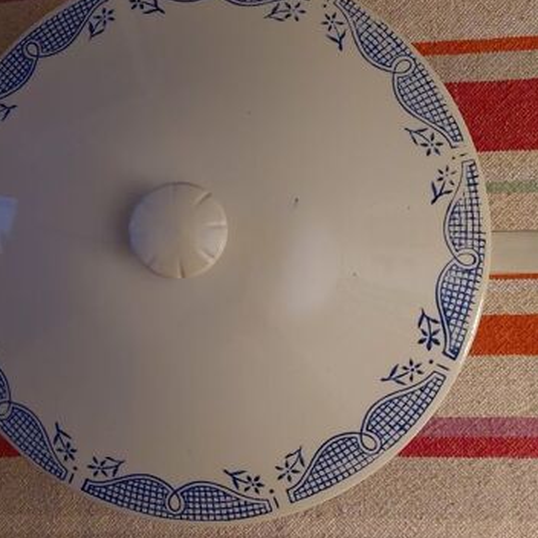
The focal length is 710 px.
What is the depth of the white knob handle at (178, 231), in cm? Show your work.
Edge pixels: (128, 230), (228, 230)
True size ≈ 3.5 cm
Size in the image = 228 − 128 = 100 px
Distance = focal length × true size / size in the image = 710 × 3.5 / 100 = 24.9 cm
